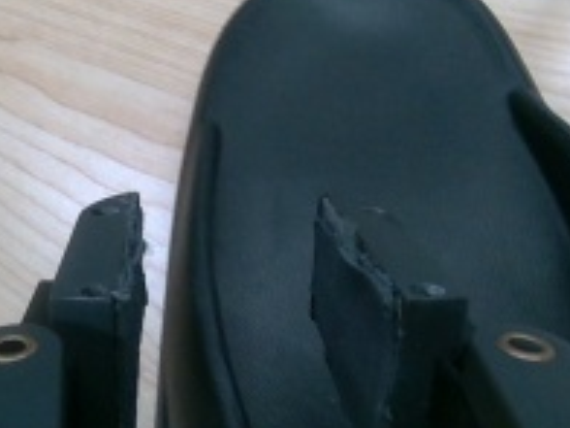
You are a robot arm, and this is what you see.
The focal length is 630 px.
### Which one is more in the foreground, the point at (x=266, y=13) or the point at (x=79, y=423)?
The point at (x=79, y=423)

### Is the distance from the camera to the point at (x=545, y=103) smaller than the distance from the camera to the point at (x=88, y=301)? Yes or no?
No

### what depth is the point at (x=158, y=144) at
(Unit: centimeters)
20.4 centimeters

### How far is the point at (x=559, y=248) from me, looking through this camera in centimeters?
16.7 centimeters

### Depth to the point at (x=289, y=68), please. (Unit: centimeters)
19.5 centimeters

